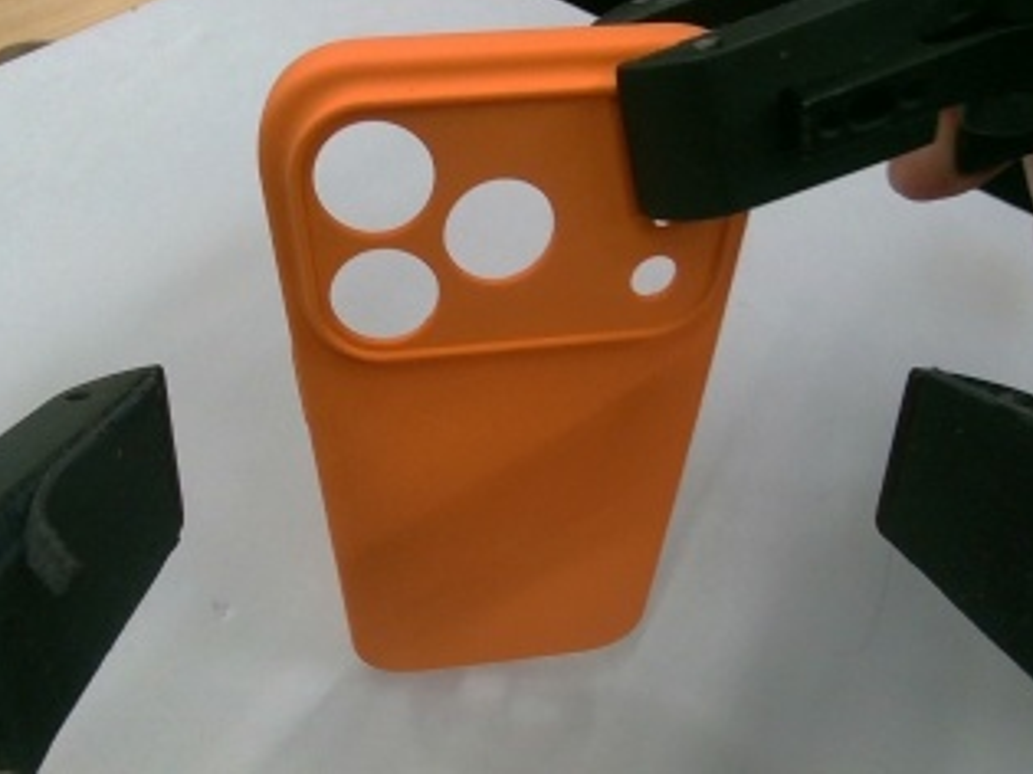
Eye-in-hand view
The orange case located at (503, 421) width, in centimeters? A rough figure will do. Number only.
7
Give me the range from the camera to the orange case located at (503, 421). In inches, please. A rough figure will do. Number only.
5
